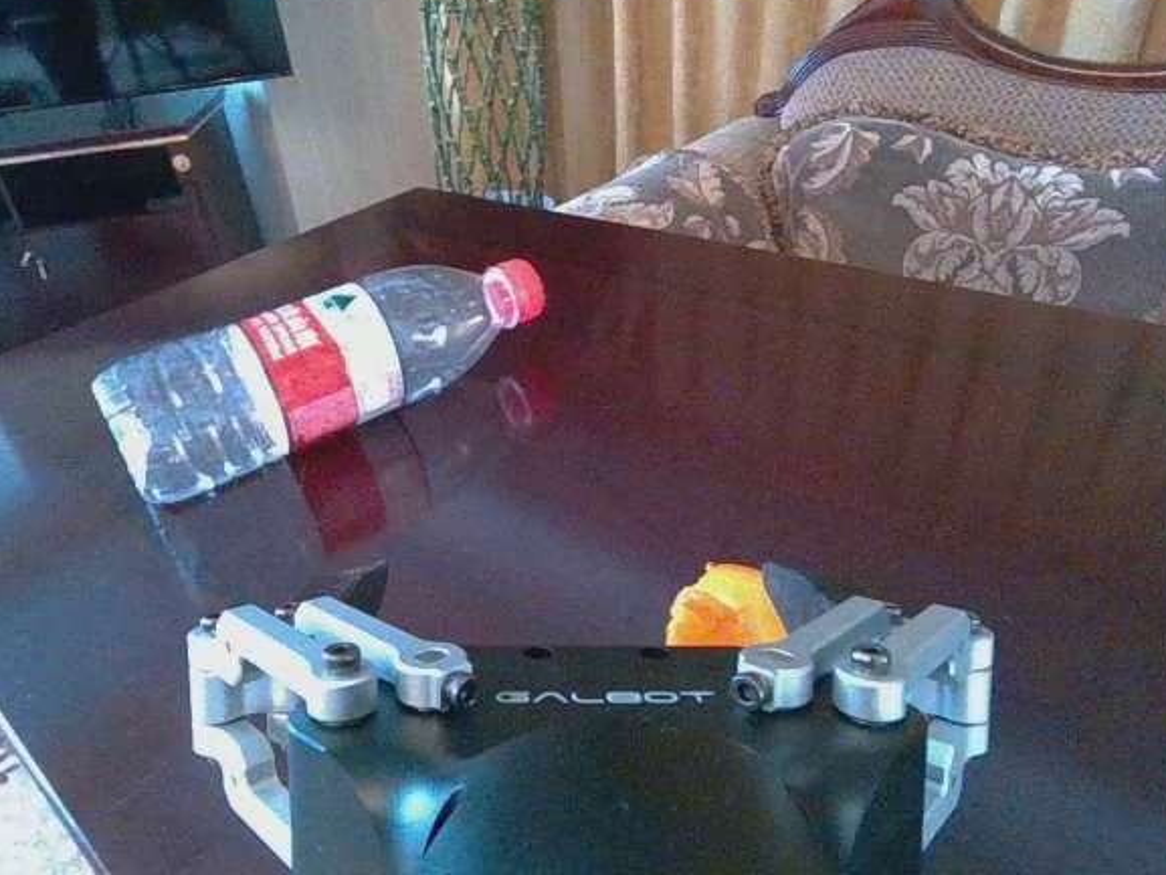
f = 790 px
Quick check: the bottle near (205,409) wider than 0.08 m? no
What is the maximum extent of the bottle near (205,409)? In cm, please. 20.4 cm
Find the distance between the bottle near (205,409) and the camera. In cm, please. 31.4 cm
